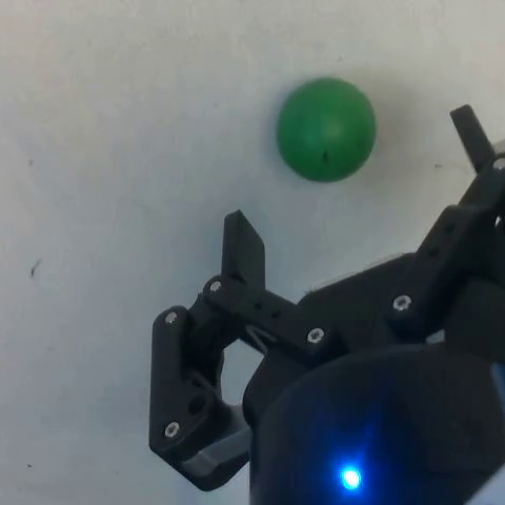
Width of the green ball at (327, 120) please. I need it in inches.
Around 1.6 in across.
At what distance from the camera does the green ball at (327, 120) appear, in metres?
About 0.260 m from the camera.
